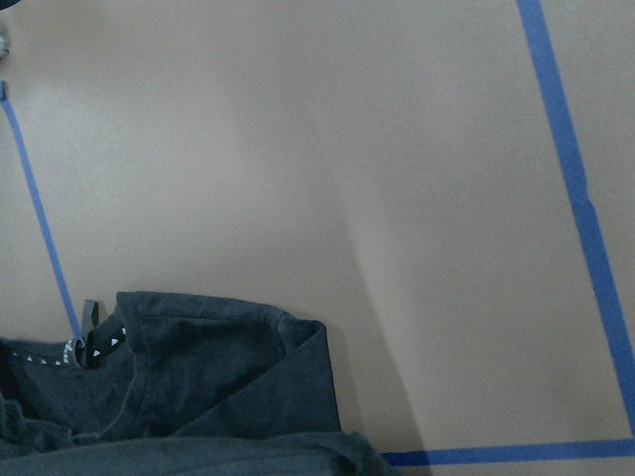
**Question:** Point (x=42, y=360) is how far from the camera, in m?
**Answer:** Approximately 0.419 m.

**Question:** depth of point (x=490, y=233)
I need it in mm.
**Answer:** It's roughly 253 mm from the lens.

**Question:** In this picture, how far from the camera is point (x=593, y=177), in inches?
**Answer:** 9.0 in.

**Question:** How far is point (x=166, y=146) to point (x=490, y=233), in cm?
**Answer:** Estimated: 23.0 cm.

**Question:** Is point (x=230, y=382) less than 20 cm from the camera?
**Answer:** nope

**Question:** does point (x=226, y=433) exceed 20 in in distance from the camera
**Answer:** nope

